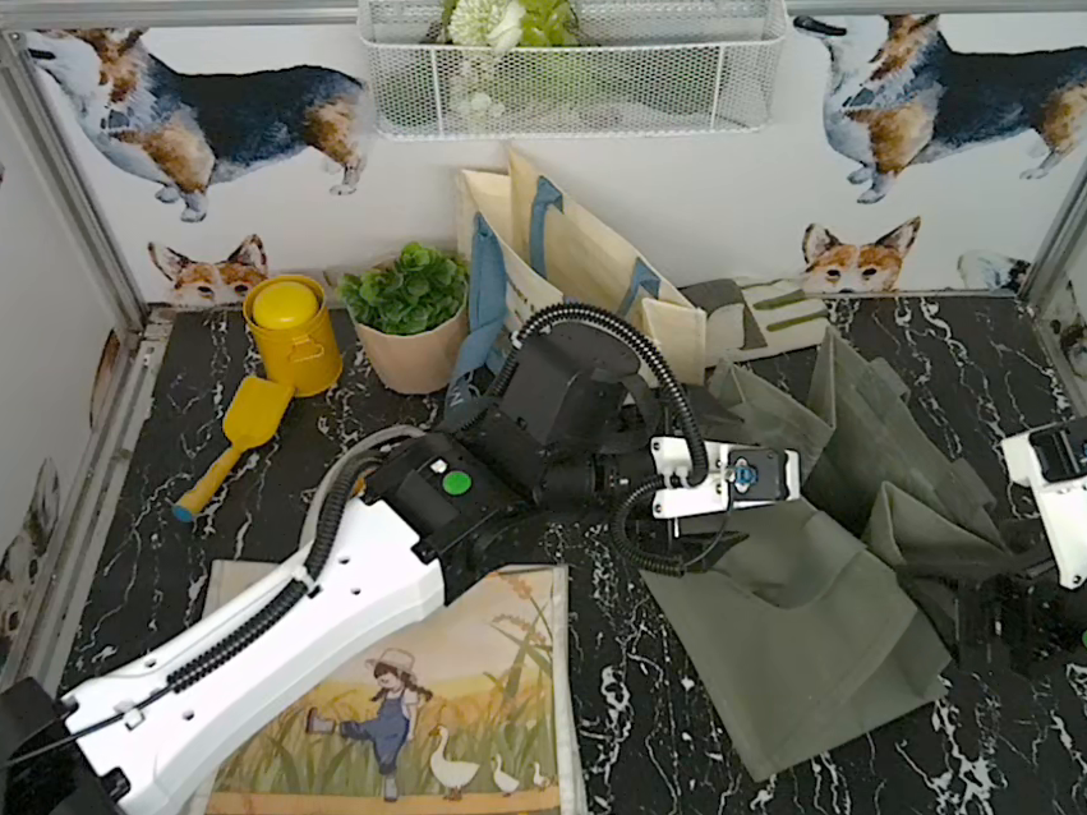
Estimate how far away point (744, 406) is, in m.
0.761
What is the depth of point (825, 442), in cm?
78.1
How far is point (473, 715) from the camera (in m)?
0.860
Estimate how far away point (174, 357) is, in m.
1.201
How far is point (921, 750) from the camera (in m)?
0.873
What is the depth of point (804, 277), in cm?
126.2
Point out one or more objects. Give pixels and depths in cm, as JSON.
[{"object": "yellow-handled canvas bag", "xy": [465, 731], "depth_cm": 85.0}, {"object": "green succulent plant", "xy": [420, 289], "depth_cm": 105.0}, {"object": "pink flower pot", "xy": [396, 359], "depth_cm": 107.7}]
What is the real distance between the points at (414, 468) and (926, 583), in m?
0.327
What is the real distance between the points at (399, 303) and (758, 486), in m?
0.584
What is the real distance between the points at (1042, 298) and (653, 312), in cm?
64.9
